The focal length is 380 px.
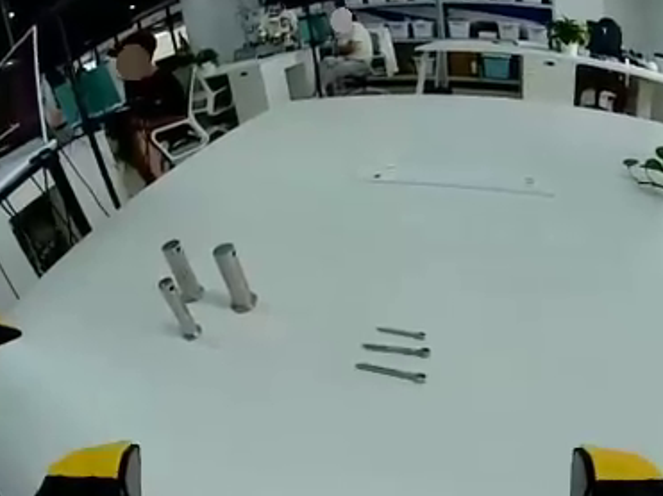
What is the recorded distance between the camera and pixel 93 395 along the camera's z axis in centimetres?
27.6

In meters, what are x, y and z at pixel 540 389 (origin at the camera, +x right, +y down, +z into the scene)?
(0.147, 0.096, 0.222)

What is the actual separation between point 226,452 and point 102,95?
185.6 cm

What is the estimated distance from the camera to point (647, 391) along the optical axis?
0.19 meters

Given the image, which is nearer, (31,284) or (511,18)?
(31,284)

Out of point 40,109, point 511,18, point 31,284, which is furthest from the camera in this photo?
point 511,18

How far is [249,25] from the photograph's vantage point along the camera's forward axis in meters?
5.06

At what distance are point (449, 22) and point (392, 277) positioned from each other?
5147mm

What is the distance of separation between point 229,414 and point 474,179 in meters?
0.43

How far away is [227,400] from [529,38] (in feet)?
17.28

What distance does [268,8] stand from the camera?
481.8cm

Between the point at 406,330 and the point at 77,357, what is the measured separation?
1.085 feet

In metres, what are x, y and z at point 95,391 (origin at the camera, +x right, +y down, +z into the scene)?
(-0.217, 0.126, 0.279)

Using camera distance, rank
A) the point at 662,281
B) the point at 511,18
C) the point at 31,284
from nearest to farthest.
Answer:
the point at 662,281 → the point at 31,284 → the point at 511,18

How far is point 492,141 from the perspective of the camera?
62.0 centimetres

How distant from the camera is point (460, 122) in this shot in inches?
28.94

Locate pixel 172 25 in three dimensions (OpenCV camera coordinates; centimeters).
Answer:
(-255.3, -367.3, 499.6)

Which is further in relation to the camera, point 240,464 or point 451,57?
point 451,57

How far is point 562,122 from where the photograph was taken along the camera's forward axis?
2.327 feet

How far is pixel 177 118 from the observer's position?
2.24 m

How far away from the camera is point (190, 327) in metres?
0.32

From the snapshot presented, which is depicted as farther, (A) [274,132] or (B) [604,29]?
(B) [604,29]

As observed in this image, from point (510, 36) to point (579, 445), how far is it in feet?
17.10
